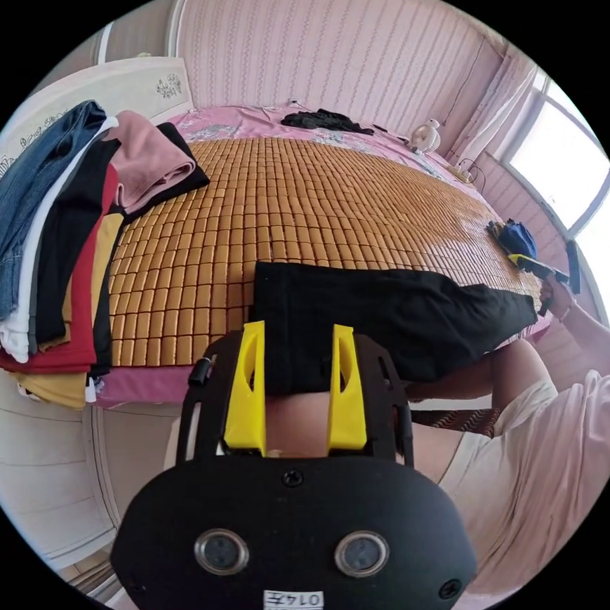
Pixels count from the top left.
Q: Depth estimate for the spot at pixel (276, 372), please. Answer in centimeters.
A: I'd say 23.3 cm.
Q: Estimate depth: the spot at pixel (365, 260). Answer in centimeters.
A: The camera is 37.7 cm from the spot at pixel (365, 260).
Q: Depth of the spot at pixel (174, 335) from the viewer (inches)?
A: Around 9.7 in.
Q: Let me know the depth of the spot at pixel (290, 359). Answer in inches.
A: The depth is 9.7 in.
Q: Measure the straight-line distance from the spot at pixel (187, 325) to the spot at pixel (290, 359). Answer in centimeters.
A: I'd say 15.9 cm.
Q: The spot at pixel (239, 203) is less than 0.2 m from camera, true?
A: nope
